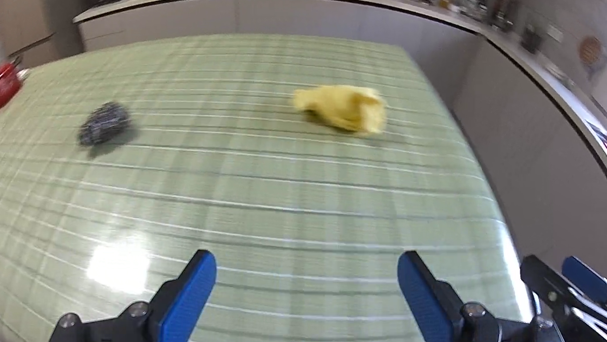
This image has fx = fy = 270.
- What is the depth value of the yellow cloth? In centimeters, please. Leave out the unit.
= 29.5
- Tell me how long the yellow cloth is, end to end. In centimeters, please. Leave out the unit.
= 11.3
